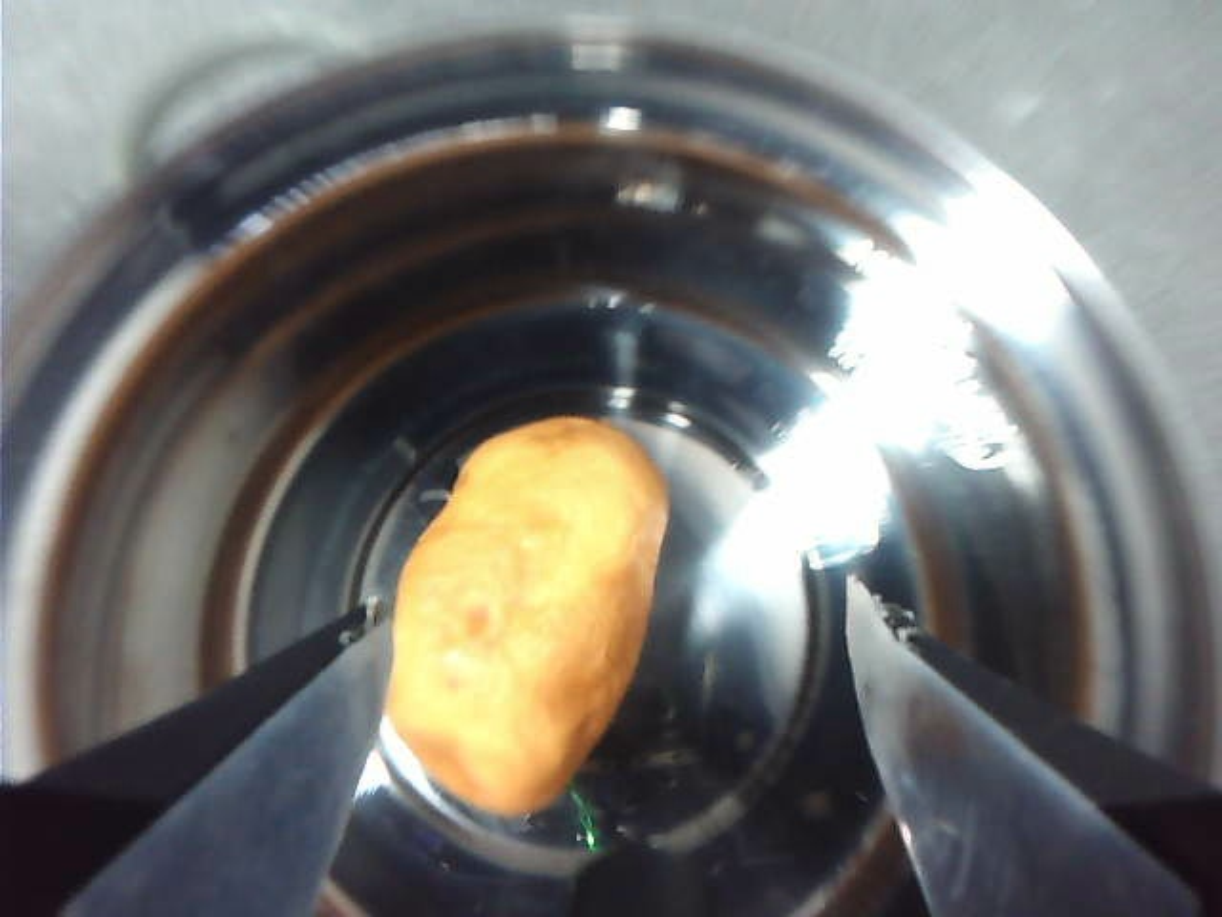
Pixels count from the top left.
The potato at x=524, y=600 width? 5.7 centimetres wide.
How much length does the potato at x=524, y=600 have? Estimated 8.8 centimetres.
